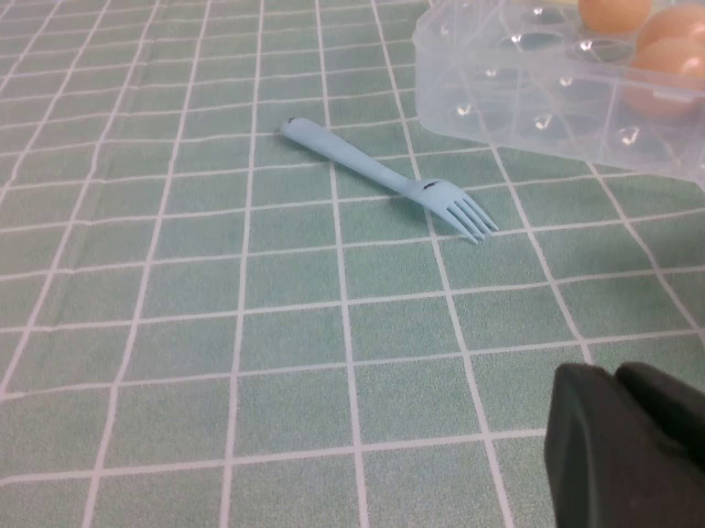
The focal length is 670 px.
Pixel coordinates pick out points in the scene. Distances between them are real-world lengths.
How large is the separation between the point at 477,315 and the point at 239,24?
1.218ft

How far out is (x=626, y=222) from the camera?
1.070ft

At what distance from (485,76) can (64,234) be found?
0.774 feet

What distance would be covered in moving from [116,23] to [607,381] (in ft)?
1.86

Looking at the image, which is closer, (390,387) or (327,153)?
(390,387)

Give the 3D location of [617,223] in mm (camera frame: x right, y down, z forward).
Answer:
(127, -23, 327)

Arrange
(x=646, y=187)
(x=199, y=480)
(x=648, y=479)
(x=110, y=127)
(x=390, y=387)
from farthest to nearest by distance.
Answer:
(x=110, y=127), (x=646, y=187), (x=390, y=387), (x=199, y=480), (x=648, y=479)

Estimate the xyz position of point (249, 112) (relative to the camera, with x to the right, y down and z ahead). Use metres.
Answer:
(-0.069, -0.103, 0.439)

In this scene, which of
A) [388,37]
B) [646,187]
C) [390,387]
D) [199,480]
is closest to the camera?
[199,480]

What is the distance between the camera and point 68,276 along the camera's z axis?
33.1 centimetres

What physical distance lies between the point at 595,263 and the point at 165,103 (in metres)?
0.30

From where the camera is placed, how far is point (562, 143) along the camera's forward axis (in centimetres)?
35.9

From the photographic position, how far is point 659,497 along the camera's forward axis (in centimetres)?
7.1

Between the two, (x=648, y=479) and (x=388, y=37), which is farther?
(x=388, y=37)

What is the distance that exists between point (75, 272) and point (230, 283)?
0.08 m

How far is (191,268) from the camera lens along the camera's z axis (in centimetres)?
32.9

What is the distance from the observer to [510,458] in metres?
0.24

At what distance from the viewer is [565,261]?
310 millimetres

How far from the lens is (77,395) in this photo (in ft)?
0.90

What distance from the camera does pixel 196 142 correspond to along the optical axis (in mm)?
417

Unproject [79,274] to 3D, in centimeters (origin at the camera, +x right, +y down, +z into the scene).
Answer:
(-13.5, 0.2, 33.1)

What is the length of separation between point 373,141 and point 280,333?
15.8 cm

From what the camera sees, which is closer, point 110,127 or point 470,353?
point 470,353
